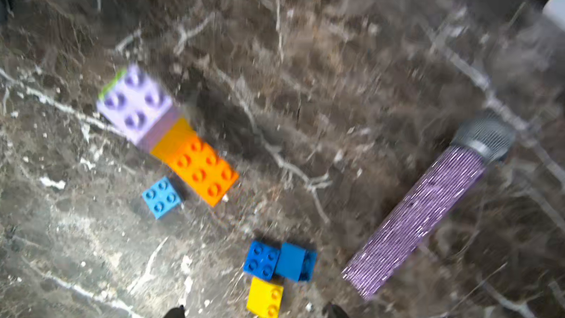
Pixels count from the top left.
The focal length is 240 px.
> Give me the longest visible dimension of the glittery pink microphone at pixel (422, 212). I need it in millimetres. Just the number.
228
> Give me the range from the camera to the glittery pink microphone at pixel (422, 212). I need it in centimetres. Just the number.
25.3
